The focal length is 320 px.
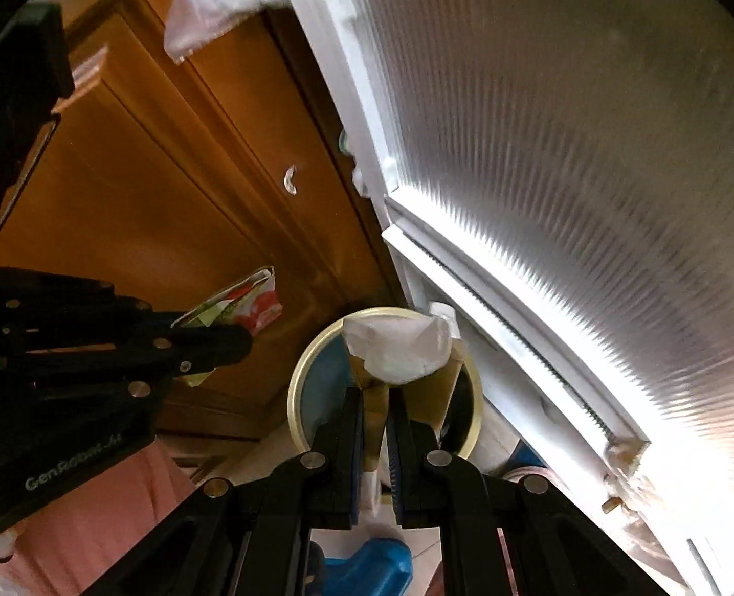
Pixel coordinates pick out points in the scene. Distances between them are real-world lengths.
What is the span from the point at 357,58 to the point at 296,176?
17.7cm

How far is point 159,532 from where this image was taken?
0.136 feet

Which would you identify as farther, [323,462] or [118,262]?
[118,262]

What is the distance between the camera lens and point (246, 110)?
0.256 m

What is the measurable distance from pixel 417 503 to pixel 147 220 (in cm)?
33.0

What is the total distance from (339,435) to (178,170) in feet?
0.952

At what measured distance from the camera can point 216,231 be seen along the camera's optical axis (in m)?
0.324

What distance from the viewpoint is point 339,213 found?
43.1 cm

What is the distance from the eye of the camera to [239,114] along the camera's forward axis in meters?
0.254

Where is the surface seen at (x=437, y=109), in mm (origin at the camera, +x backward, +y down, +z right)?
(-205, -143, 52)

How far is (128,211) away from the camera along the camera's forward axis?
0.236m

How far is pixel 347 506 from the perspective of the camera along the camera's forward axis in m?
0.061

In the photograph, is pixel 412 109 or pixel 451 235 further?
pixel 451 235

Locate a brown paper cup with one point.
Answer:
[440, 396]

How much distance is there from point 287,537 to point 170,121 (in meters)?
0.310

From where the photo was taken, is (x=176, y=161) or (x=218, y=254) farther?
(x=218, y=254)

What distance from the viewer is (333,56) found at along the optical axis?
7.87 inches

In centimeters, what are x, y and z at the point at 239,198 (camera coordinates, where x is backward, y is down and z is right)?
(-31.8, -11.1, -14.0)
